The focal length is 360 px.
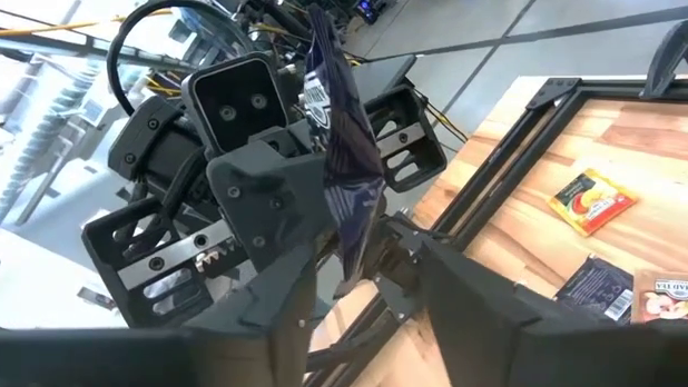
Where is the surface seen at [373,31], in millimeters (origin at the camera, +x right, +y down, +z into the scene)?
(458, -2520, 5597)

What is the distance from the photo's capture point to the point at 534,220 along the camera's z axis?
47.3cm

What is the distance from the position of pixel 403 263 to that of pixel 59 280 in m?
4.966

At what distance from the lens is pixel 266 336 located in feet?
0.179

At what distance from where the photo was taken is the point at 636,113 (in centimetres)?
44.5

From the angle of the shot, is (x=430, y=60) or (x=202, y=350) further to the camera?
(x=430, y=60)

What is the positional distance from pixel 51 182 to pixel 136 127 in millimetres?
5239

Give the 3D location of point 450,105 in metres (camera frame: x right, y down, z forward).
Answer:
(0.785, -0.654, 2.669)

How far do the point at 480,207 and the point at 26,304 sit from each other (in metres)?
5.088

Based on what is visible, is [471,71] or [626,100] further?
[471,71]

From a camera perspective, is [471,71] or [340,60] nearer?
[340,60]

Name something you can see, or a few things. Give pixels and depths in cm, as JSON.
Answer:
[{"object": "black frame rail", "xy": [542, 136], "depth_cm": 52.6}, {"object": "dark blue tea packet", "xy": [341, 147], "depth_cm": 9.7}]

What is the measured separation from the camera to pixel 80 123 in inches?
170.79

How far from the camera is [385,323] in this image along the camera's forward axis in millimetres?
557

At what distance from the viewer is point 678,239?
336mm

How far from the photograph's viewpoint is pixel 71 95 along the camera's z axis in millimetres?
3840

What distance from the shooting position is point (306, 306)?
3.25 inches

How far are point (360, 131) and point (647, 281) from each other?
0.375 meters
